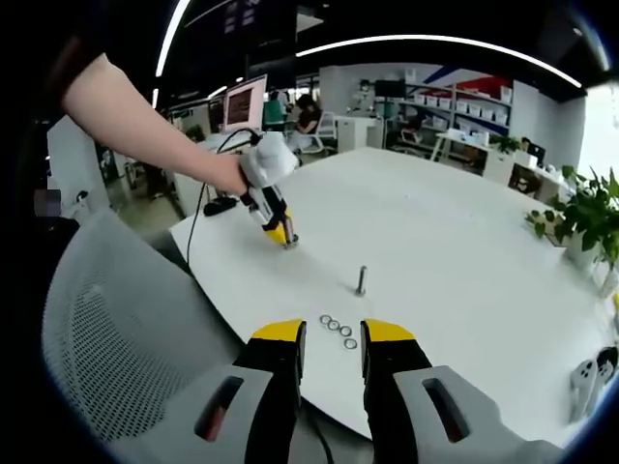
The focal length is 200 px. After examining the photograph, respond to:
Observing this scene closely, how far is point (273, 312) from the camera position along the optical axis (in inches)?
11.36

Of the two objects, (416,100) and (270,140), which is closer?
(270,140)

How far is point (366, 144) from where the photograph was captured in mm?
3864

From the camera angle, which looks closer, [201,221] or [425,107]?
[201,221]

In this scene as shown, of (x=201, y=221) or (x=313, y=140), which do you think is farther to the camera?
(x=313, y=140)

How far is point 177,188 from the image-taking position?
1715 millimetres

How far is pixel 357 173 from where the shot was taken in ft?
2.576

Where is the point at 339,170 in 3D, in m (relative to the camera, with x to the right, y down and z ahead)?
(0.060, -0.250, 0.825)

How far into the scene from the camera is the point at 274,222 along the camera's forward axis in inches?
13.70

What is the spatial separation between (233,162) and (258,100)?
57.2 centimetres

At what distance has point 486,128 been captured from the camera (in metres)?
3.300

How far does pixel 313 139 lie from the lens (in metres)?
2.706

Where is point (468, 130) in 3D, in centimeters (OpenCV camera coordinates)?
(352.4, -246.2, 368.9)

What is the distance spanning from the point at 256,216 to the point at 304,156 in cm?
294.3

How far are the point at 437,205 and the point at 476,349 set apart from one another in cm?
45.7

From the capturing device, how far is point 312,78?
16.629 ft

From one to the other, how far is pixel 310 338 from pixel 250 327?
0.093 metres
